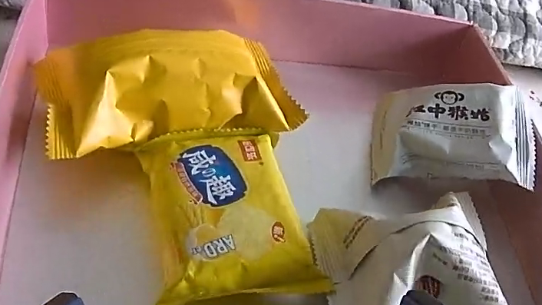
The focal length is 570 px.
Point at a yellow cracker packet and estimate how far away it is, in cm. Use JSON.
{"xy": [121, 91], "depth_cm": 23.7}
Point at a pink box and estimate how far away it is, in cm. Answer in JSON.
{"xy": [44, 229], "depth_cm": 22.9}
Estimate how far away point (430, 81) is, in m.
0.341
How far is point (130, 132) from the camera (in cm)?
24.5
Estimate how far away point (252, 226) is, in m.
0.216
